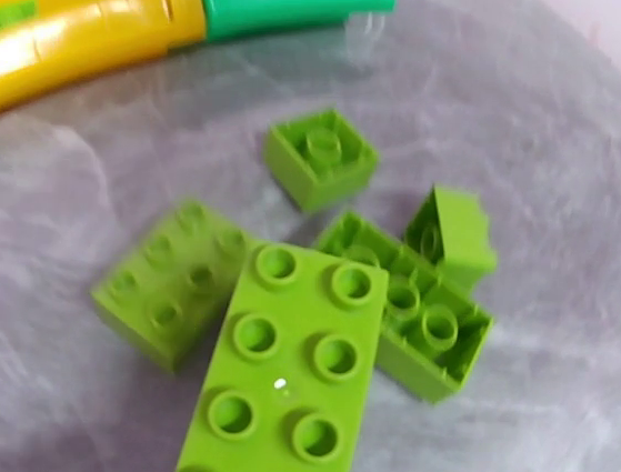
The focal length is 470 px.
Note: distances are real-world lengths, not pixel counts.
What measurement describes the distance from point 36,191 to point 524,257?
213 mm

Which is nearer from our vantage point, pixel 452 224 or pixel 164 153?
pixel 452 224

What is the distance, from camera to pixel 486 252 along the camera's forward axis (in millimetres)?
152

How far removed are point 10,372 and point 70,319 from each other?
0.092ft

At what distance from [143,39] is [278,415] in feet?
0.550

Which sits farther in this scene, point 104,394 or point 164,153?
point 164,153

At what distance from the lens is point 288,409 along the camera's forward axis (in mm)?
82

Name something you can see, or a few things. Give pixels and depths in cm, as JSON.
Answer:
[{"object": "long green brick", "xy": [282, 393], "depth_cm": 8.4}]

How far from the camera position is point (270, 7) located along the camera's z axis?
207 millimetres

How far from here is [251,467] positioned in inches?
3.00

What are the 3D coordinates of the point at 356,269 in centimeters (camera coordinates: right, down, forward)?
(0.9, 0.7, 9.7)

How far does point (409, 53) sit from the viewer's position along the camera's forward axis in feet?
0.895

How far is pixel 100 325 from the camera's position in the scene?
0.456 ft

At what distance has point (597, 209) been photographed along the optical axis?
239mm

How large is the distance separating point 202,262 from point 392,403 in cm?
7.8

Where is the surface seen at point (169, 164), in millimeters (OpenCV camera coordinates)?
(-56, -29, 181)

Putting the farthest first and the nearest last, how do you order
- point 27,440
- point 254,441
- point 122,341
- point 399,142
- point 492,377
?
point 399,142 > point 492,377 > point 122,341 > point 27,440 > point 254,441

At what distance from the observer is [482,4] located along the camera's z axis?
1.215ft
